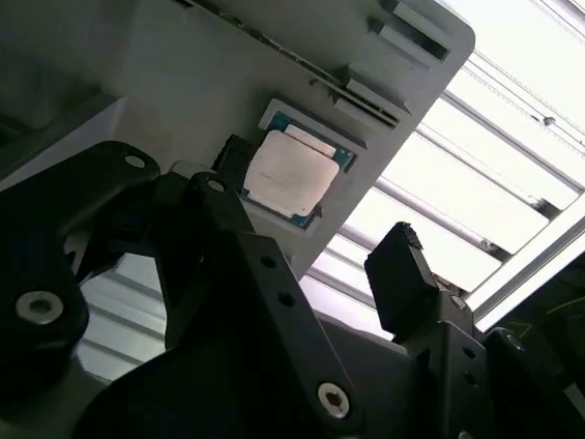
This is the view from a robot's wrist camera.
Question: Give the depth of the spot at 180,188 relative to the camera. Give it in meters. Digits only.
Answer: 0.115

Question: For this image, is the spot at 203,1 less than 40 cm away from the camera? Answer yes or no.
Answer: Yes.

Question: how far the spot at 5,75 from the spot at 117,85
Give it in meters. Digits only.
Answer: 0.059

